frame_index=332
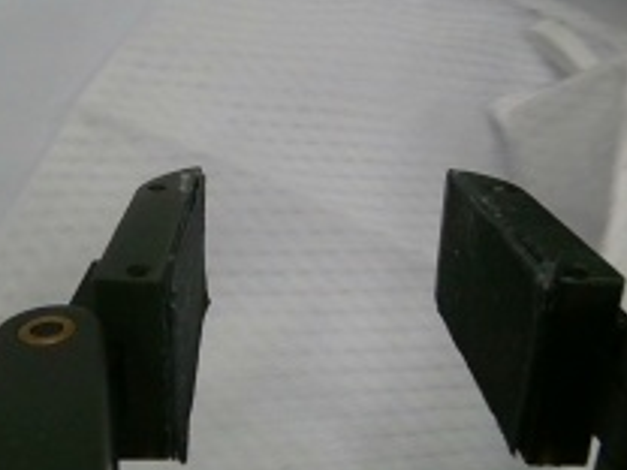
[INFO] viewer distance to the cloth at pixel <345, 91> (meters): 0.236
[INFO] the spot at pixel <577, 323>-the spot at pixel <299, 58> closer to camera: spot at pixel <577, 323>
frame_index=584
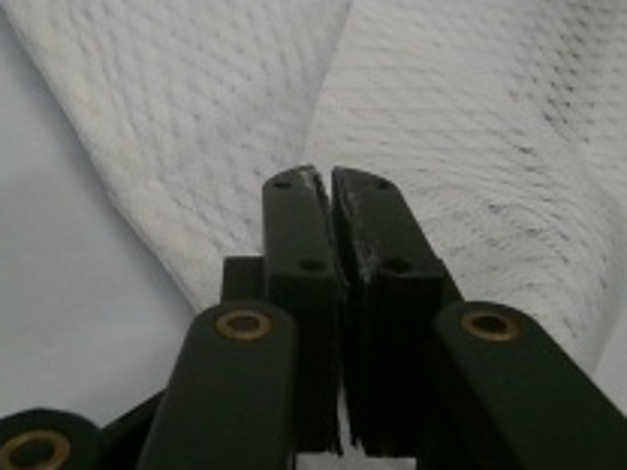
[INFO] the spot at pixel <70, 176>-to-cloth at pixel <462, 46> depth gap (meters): 0.060
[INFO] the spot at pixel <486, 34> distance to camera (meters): 0.203
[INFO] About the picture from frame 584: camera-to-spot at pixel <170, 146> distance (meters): 0.146
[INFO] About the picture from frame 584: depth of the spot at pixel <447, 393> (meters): 0.072
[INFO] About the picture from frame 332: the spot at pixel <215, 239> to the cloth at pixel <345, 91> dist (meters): 0.077
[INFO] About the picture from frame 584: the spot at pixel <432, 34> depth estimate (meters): 0.196
